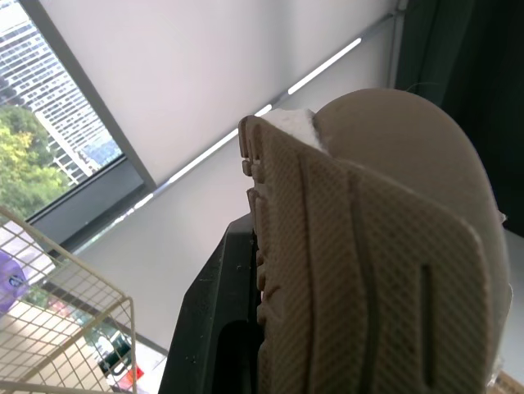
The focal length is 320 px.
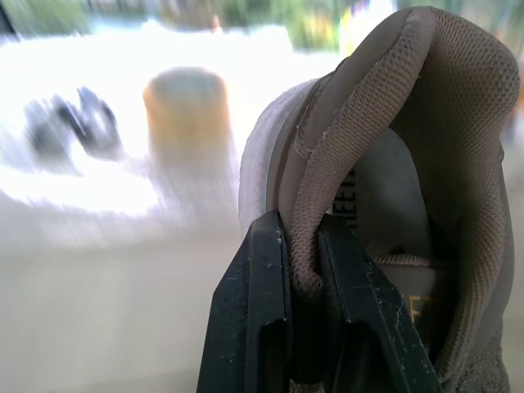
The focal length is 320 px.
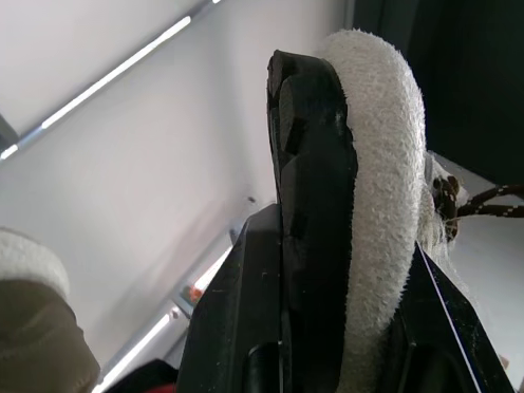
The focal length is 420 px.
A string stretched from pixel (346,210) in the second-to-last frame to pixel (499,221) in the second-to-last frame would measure 4.6 centimeters.
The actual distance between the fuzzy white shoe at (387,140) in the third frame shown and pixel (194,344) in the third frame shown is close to 4.2 centimeters.
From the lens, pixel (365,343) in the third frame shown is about 6.4 centimeters away.
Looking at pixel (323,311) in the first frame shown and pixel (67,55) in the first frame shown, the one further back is pixel (67,55) in the first frame shown.
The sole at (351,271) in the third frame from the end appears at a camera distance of 5.2 centimeters.
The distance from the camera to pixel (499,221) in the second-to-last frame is 8.0 centimeters.
